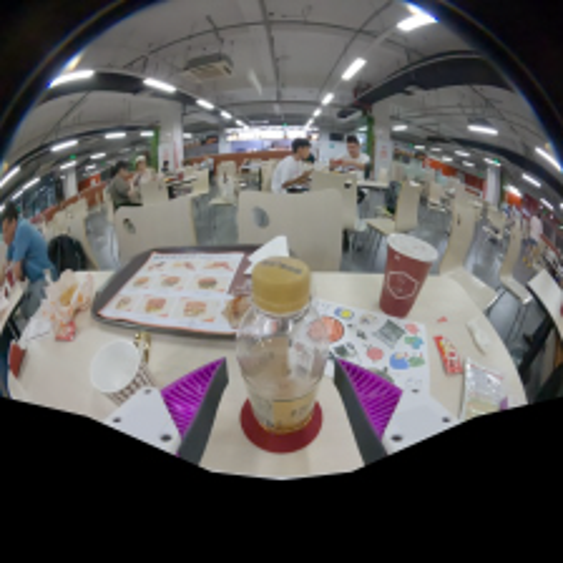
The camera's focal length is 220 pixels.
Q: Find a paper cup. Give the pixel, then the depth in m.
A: (405, 272), 0.295 m
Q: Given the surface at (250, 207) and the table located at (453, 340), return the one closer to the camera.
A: the table located at (453, 340)
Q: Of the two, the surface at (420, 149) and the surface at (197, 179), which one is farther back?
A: the surface at (420, 149)
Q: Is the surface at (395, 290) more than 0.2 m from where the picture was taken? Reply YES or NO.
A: YES
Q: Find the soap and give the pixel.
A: I don't see the soap anywhere in the frame.
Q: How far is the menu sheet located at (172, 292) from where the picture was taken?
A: 0.387 m
